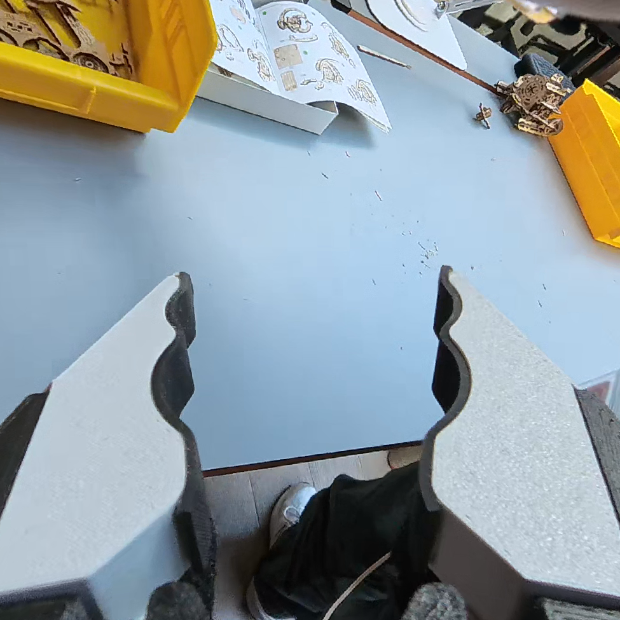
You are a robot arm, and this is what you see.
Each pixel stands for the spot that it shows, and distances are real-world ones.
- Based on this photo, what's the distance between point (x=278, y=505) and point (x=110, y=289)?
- ~911 mm
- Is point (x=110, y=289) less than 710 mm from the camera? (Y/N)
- Y
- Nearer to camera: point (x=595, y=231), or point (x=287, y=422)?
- point (x=287, y=422)
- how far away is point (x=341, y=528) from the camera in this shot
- ~792 mm
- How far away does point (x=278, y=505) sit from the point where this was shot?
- ~1127 mm
